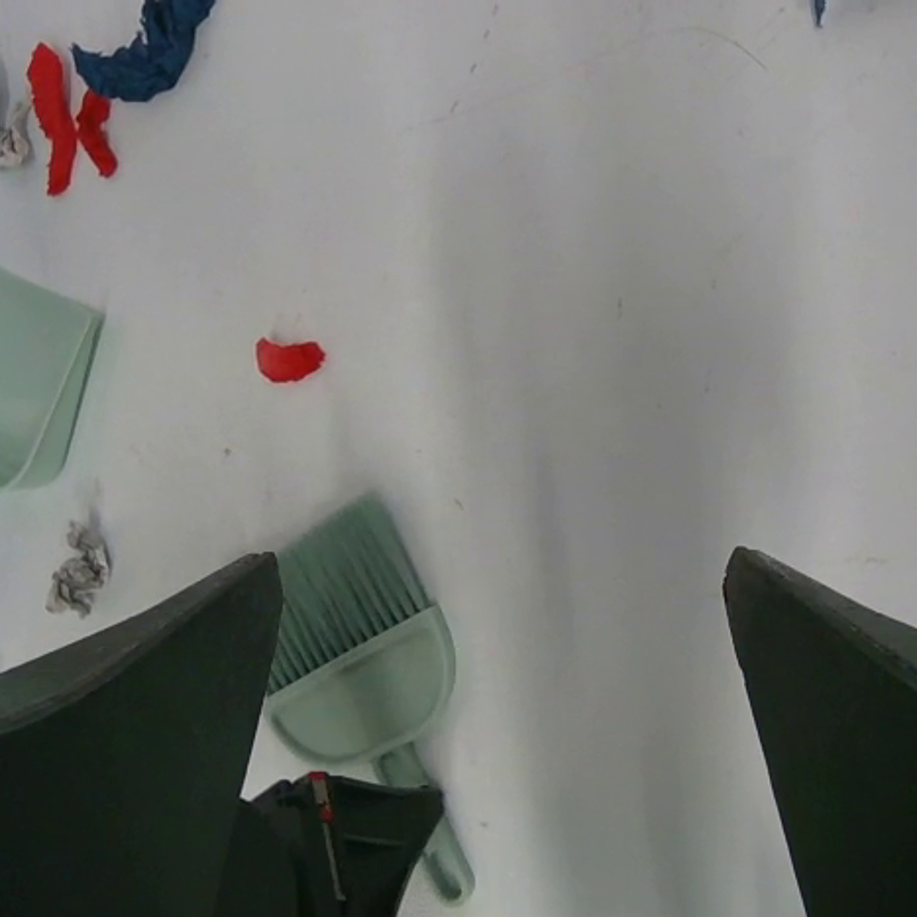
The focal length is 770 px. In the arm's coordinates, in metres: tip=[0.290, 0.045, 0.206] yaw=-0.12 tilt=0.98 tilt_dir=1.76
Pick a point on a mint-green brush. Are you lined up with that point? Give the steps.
Mint-green brush: at (362, 678)
Spot straight below the gripper: (689, 525)
Gap right in the picture ≈ -0.162 m
Gap up in the picture ≈ -0.078 m
Picture right, in the arm's axes = (cos(yaw), sin(yaw)) = (cos(-0.12), sin(-0.12)) = (0.993, -0.120)
Picture up, in the arm's axes = (-sin(yaw), cos(yaw)) = (0.120, 0.993)
Move = gap right * picture right + gap up * picture up = -0.162 * (0.993, -0.120) + (-0.078) * (0.120, 0.993) = (-0.170, -0.058) m
Goal = tip + move = (0.290, 0.045) + (-0.170, -0.058) = (0.120, -0.013) m
Distance to move = sqrt((-0.170)^2 + (-0.058)^2) = 0.180 m
Lined up (within 0.02 m)? 0.180 >= 0.02, so no
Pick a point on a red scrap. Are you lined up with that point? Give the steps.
Red scrap: at (283, 362)
Spot straight below the gripper: (689, 525)
Gap right in the picture ≈ -0.199 m
Gap up in the picture ≈ 0.081 m
Picture right, in the arm's axes = (cos(yaw), sin(yaw)) = (cos(-0.12), sin(-0.12)) = (0.993, -0.120)
Picture up, in the arm's axes = (-sin(yaw), cos(yaw)) = (0.120, 0.993)
Move = gap right * picture right + gap up * picture up = -0.199 * (0.993, -0.120) + 0.081 * (0.120, 0.993) = (-0.188, 0.104) m
Goal = tip + move = (0.290, 0.045) + (-0.188, 0.104) = (0.102, 0.149) m
Distance to move = sqrt((-0.188)^2 + 0.104^2) = 0.215 m
Lined up (within 0.02 m)? 0.215 >= 0.02, so no
